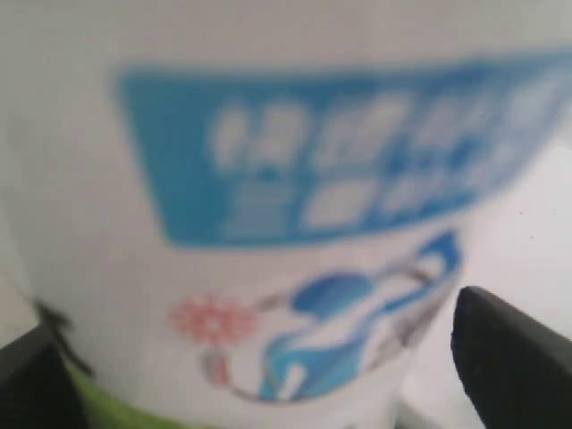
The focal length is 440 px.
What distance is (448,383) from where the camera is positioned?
0.445 ft

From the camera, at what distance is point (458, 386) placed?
13.6 centimetres

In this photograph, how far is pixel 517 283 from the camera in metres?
0.165

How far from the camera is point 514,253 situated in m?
0.176

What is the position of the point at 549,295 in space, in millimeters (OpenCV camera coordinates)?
(96, 36, 162)

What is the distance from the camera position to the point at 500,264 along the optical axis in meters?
0.171

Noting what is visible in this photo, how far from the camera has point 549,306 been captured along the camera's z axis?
0.520 feet

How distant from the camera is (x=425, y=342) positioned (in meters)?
0.144

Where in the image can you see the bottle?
(268, 180)

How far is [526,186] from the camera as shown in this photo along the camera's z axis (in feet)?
0.675
